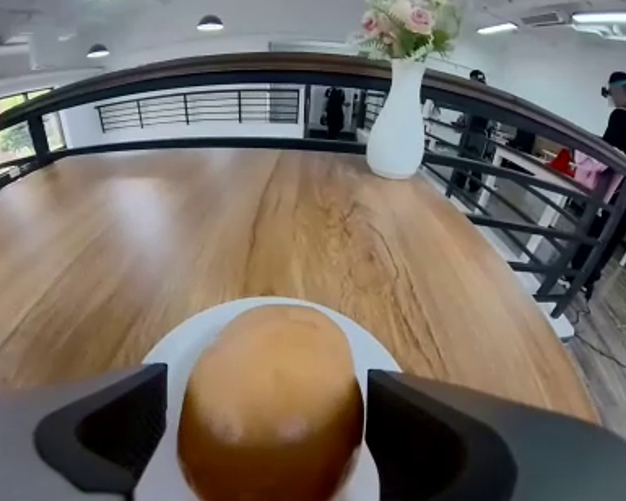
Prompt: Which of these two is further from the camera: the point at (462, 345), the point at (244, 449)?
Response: The point at (462, 345), by depth.

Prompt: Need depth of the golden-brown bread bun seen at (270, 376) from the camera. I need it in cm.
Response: It's 7.2 cm away.

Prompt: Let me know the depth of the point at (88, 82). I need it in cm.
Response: 45.5 cm or so.

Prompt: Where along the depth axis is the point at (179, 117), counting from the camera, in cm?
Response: 473.7 cm.

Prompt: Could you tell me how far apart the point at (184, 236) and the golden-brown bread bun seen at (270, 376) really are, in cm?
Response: Straight line: 21.3 cm.

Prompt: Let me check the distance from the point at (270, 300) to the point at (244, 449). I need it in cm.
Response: About 12.2 cm.

